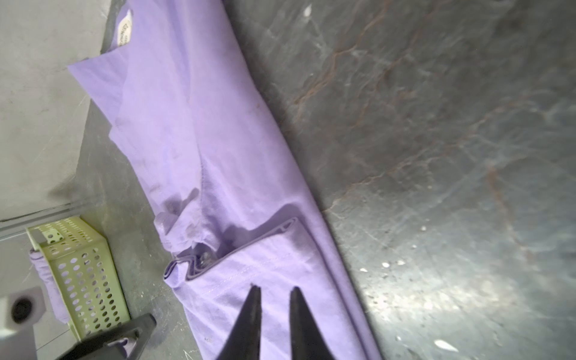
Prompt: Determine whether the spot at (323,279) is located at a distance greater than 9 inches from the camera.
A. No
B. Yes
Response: A.

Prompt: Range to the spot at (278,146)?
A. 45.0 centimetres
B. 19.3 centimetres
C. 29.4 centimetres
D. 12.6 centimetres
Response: D.

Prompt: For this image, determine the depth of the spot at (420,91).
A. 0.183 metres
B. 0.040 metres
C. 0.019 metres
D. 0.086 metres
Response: D.

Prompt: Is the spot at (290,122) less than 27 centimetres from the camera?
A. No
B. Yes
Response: B.

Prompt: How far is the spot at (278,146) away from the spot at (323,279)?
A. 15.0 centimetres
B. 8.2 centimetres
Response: B.

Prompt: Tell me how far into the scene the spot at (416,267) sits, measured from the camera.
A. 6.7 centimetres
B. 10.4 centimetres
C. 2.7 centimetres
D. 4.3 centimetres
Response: B.

